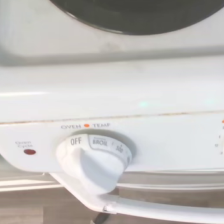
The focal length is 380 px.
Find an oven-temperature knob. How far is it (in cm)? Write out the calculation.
Pixel: (94, 156)
Edge pixels: (63, 141), (120, 176)
Span in the image = √((120 - 63)² + (176 - 141)²) = 67 px
Physical span ≈ 5.5 cm
Depth = focal length × physical span / span in the image = 380 × 5.5 / 67 = 31.2 cm
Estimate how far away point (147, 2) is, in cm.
27.6
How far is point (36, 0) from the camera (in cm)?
28.0
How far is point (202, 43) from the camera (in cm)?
27.5
